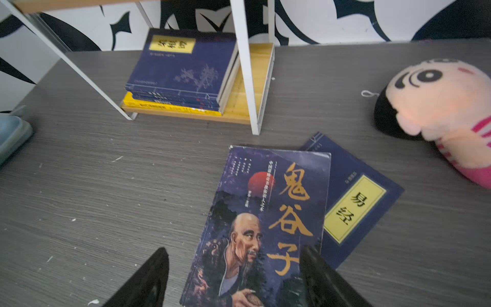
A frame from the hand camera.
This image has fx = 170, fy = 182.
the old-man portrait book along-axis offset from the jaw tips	0.11 m
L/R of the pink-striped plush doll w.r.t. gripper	Right
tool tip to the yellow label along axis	0.11 m
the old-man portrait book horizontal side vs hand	Right
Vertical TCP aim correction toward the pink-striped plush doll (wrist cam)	Up
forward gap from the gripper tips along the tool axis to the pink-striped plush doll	0.14 m
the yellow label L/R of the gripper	Right
